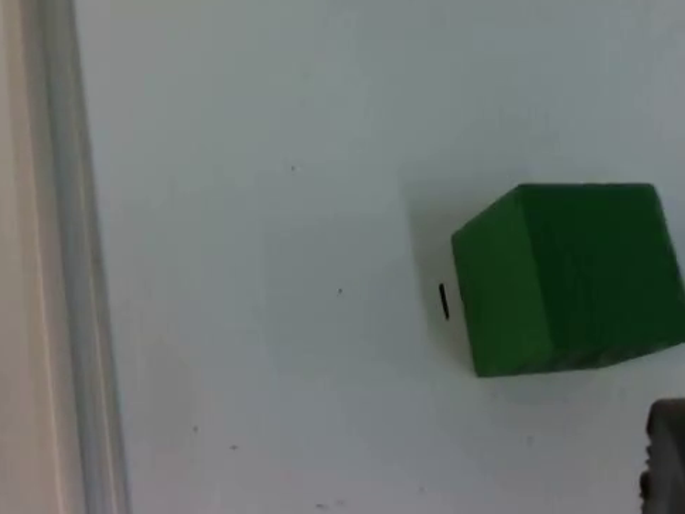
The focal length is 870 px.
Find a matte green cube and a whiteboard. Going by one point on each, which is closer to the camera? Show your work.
Matte green cube: at (568, 273), depth ≈ 24.4 cm
Whiteboard: at (336, 57), depth ≈ 31.0 cm
Comparison: 24.4 < 31.0
Answer: matte green cube
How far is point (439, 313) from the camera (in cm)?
28.6
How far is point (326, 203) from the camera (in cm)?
28.8
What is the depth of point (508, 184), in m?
0.313
